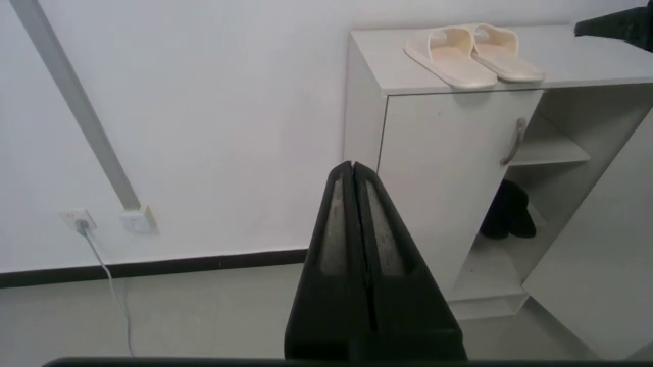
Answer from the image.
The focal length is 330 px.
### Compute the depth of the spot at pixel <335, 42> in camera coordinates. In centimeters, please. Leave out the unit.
68.3

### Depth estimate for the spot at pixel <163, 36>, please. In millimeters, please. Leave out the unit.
635

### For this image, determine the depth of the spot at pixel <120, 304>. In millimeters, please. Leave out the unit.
978

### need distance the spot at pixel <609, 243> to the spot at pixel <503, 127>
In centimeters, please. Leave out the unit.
38.2

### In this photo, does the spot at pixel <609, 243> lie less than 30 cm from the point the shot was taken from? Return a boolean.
False

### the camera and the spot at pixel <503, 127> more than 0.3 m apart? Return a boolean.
True

